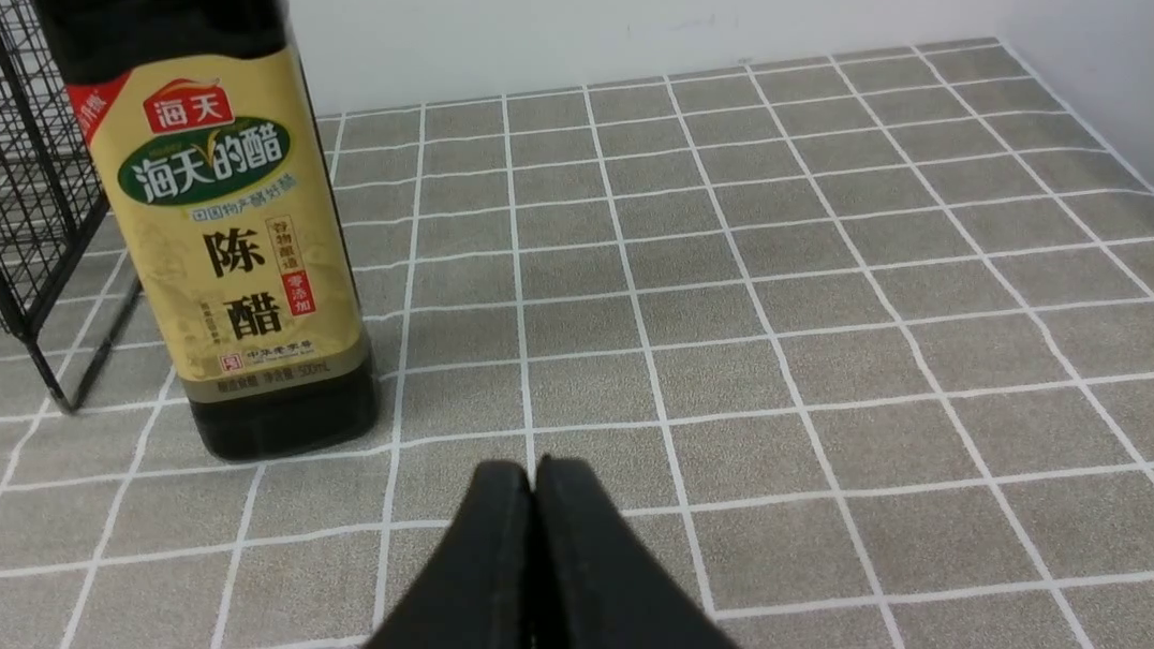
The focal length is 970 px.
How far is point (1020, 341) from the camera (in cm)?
36.7
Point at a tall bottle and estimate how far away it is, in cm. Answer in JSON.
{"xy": [211, 200], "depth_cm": 30.1}
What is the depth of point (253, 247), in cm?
31.4
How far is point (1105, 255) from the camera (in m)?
0.40
